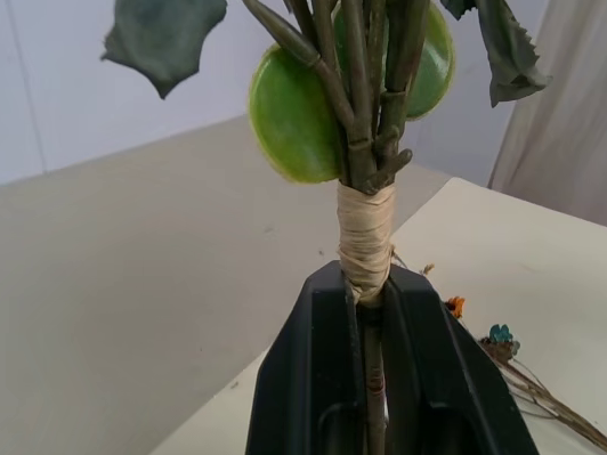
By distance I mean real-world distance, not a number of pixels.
Question: distance from the point at <456, 341> to the point at <34, 96>?
Answer: Approx. 57 cm

Question: So how far away from us is the point at <536, 113> in this picture?
Answer: Approx. 111 cm

Question: How far into the scene is the point at <420, 226>, counting from the camera?
Answer: Approx. 57 cm

Question: Can you estimate how far the point at <420, 226> is from the point at <394, 64>?
Answer: Approx. 51 cm

Question: Which one is closer to the lens, the point at <34, 96> or the point at <394, 64>, in this image?
Answer: The point at <394, 64>

Question: Is the point at <582, 88> further back in the scene than the point at <406, 104>?
Answer: Yes

Question: Say the depth of the point at <456, 341>.
Answer: Approx. 7 cm

